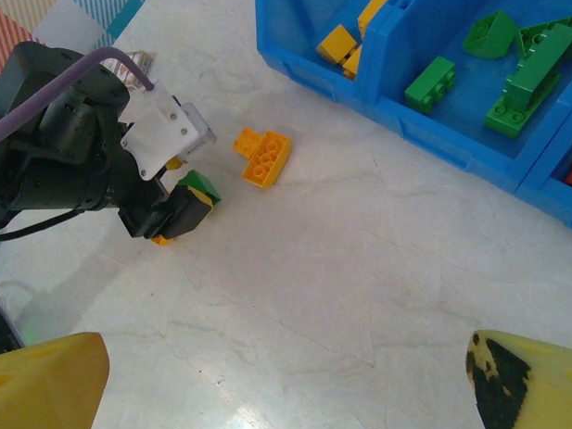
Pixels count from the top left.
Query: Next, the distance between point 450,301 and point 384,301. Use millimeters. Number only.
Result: 57
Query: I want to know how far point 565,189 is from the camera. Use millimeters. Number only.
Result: 267
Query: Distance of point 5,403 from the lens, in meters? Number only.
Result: 0.061
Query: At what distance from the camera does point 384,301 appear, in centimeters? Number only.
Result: 34.3
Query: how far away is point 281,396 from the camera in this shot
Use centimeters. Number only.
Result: 35.2
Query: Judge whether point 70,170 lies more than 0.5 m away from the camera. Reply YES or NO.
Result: NO
